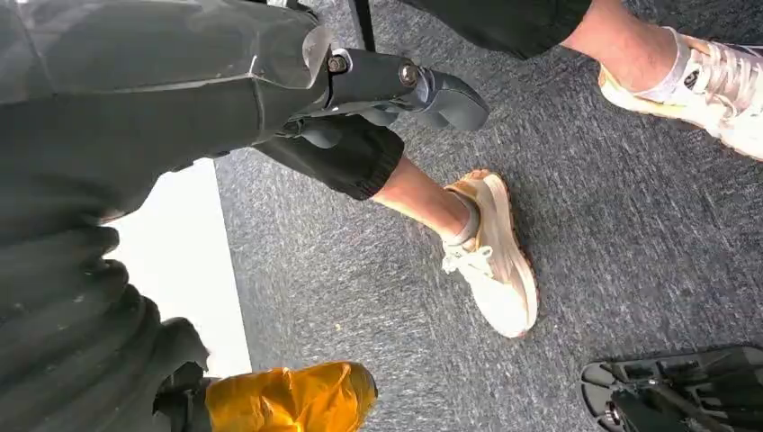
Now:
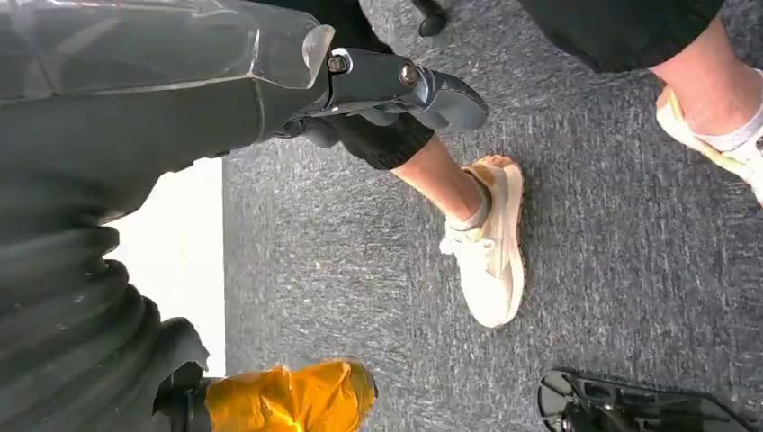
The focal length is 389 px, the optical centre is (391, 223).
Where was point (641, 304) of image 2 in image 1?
[652, 270]
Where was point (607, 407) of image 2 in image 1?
[652, 382]
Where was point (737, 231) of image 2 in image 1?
[712, 174]
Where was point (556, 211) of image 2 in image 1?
[544, 206]
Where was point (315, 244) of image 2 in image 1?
[330, 306]
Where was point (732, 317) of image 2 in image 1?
[741, 256]
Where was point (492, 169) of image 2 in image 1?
[473, 182]
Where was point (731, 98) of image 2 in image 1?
[647, 51]
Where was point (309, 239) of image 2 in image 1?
[324, 304]
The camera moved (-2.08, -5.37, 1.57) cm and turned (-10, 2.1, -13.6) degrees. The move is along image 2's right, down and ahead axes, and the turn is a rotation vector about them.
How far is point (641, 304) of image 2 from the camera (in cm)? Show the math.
In image 1: (652, 270)
Lens distortion: small
Without the rotation = (652, 270) rotated by (10, -2.1, 13.6) degrees = (618, 258)
Shift in y = 258 − 304 = -46 px
Pixels from centre = 258 − 223 = 35 px
Depth = (focal length × move down − pixels from centre × move ahead) ÷ shift = (389 × (-5.37) − 35 × 1.57) ÷ (-46) = (-2088.93 − 54.95) ÷ (-46) = -2143.88 ÷ (-46) = 46.6 cm
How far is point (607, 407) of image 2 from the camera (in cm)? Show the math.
In image 1: (652, 382)
Lens distortion: small
Without the rotation = (652, 382) rotated by (10, -2.1, 13.6) degrees = (583, 355)
Shift in y = 355 − 407 = -52 px
Pixels from centre = 355 − 223 = 132 px
Depth = (focal length × move down − pixels from centre × move ahead) ÷ shift = (389 × (-5.37) − 132 × 1.57) ÷ (-52) = (-2088.93 − 207.24) ÷ (-52) = -2296.17 ÷ (-52) = 44.2 cm
